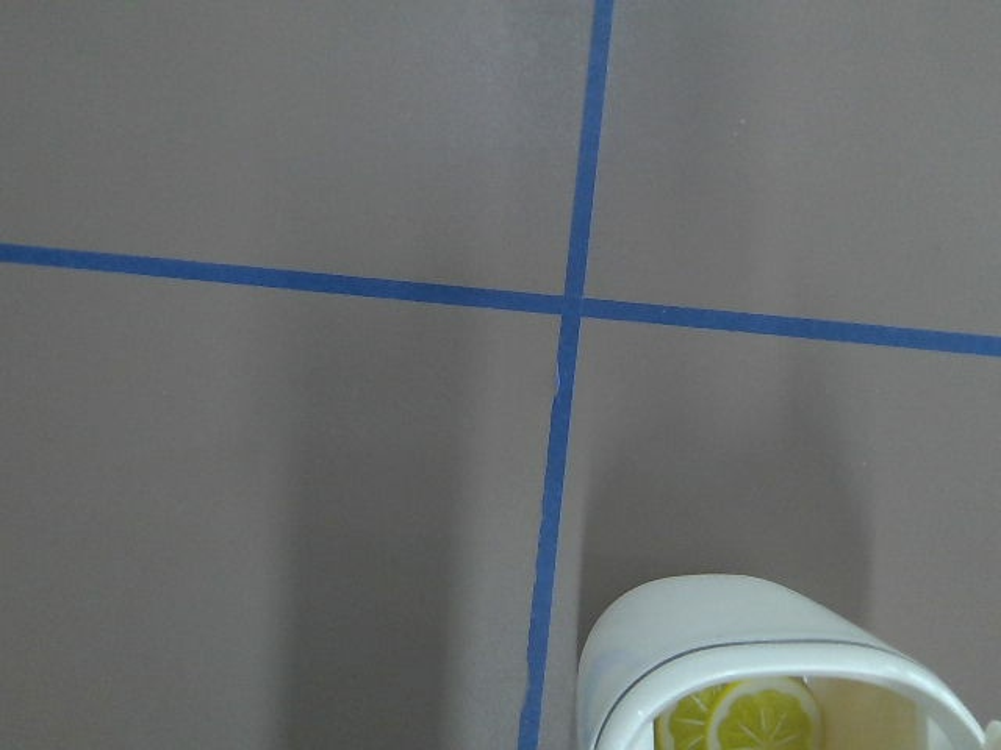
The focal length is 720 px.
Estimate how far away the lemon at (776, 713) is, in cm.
35.3
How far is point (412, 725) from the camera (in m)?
0.371
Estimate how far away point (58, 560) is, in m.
0.383
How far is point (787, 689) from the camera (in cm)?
35.3
